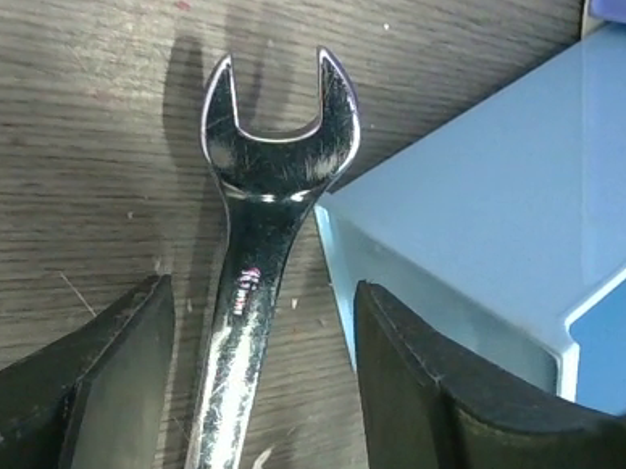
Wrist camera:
distant one of the spot at pixel <447, 463>, the spot at pixel <333, 455>: spot at pixel <333, 455>
the spot at pixel <538, 50> observed depth (cm): 20.2
measured depth of the spot at pixel <449, 207> (cm): 15.3
